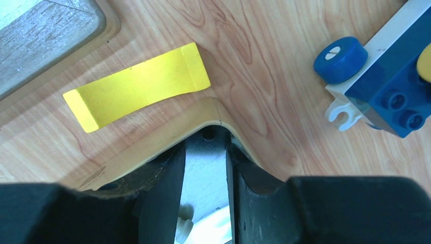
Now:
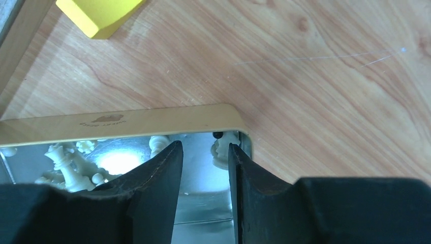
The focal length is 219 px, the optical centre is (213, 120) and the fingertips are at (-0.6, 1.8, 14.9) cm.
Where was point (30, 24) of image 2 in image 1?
[29, 86]
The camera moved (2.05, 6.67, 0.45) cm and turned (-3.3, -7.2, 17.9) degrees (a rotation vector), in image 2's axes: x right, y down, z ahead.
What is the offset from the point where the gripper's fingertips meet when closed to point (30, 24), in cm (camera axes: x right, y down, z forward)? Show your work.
In image 1: (29, 86)
Lens distortion: small
With the camera's turn undone = (29, 86) rotated by (3.3, 7.2, -17.9) degrees = (68, 126)
Disparity in y = 126 − 24 = 102 px
Pixels from centre = 126 − 120 = 6 px
Depth = (focal length × move down − pixels from centre × move ahead) / disparity = (219 × 6.67 − 6 × 0.45) / 102 = (1460.73 − 2.7) / 102 = 1458.03 / 102 = 14.3 cm
Right of the camera ≈ -12.1 cm
Down from the camera ≈ -6.4 cm
Offset = (right, down, depth) − fingertips = (-12.1, -6.4, 14.3) − (-0.6, 1.8, 14.9) = (-11.5, -8.2, -0.6) cm
Between the fingers? no
